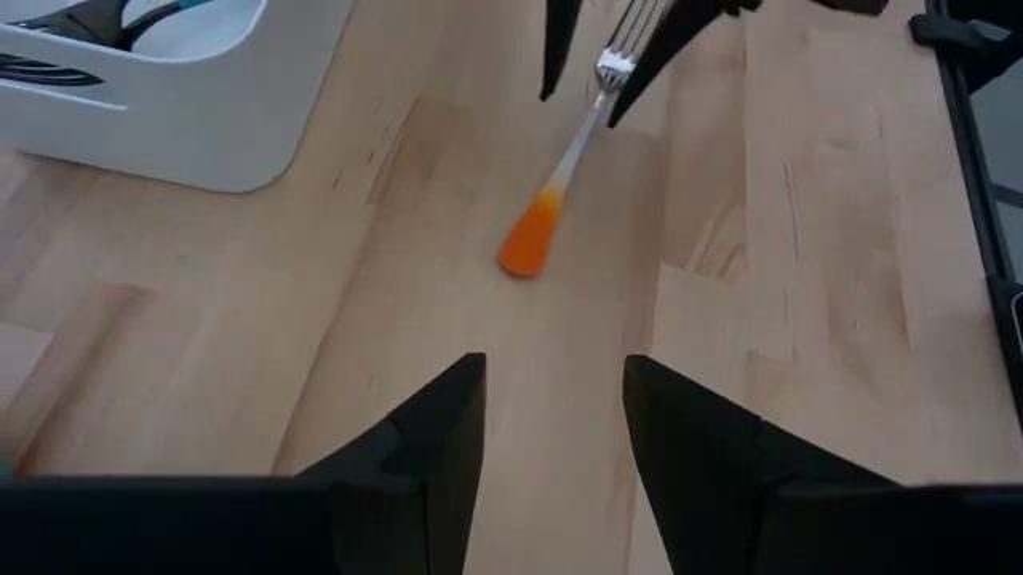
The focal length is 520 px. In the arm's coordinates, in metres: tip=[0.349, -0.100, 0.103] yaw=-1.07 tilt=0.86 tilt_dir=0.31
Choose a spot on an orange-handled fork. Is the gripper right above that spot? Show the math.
Orange-handled fork: pixel (528, 245)
Spot straight below the gripper: (483, 469)
Error right in the picture: about 0.016 m
Error up in the picture: about 0.100 m
Picture right, in the arm's axes = (cos(yaw), sin(yaw)) = (cos(-1.07), sin(-1.07)) = (0.480, -0.877)
Picture up, in the arm's axes = (-sin(yaw), cos(yaw)) = (0.877, 0.480)
Move = error right * picture right + error up * picture up = 0.016 * (0.480, -0.877) + 0.100 * (0.877, 0.480) = (0.095, 0.034) m
Target = tip + move = (0.349, -0.100) + (0.095, 0.034) = (0.444, -0.066) m
Distance to move = sqrt(0.095^2 + 0.034^2) = 0.101 m
Lined up (within 0.02 m)? 0.101 >= 0.02, so no
